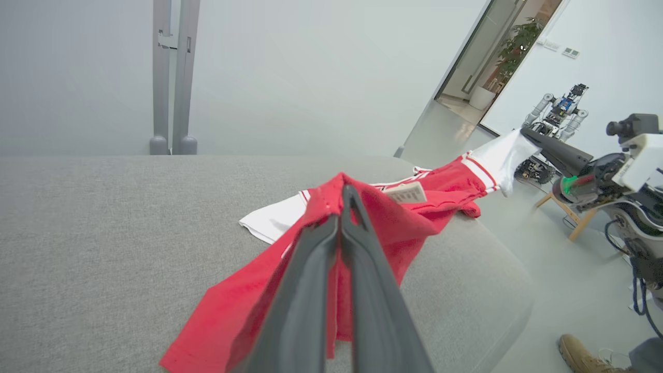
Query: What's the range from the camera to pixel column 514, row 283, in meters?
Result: 0.516 meters
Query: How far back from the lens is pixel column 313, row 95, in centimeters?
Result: 83.4 centimeters
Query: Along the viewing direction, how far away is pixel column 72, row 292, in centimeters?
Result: 22.5 centimeters
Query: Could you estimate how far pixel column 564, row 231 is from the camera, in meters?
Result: 1.961 meters
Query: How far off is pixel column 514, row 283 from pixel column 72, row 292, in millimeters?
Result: 699 millimeters
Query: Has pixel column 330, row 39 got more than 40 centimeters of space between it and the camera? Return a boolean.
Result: true
